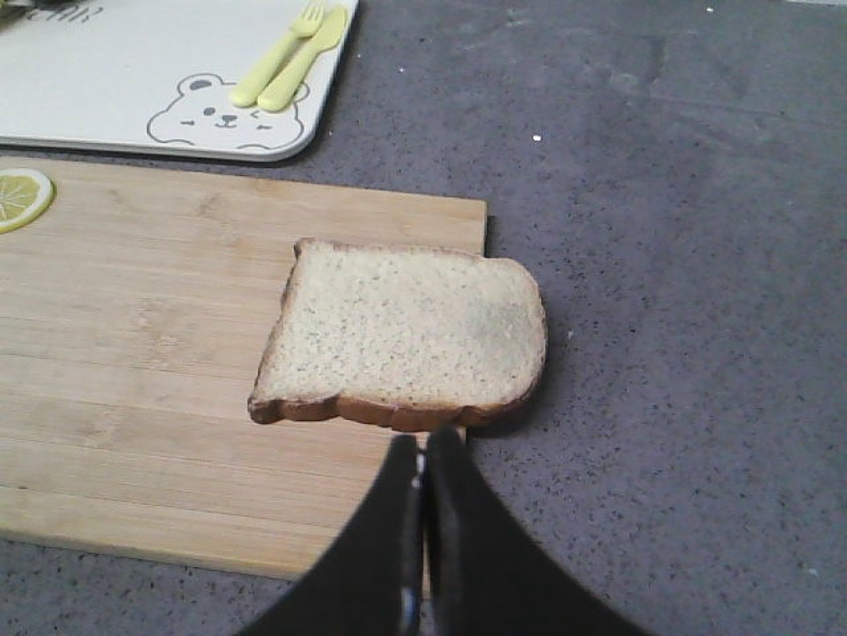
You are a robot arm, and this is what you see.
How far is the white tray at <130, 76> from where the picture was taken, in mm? Maybe 530mm.
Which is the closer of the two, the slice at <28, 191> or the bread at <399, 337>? The bread is closest.
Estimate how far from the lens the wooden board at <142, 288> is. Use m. The wooden board at <142, 288> sits about 0.367m away.
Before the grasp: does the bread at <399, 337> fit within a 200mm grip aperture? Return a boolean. True
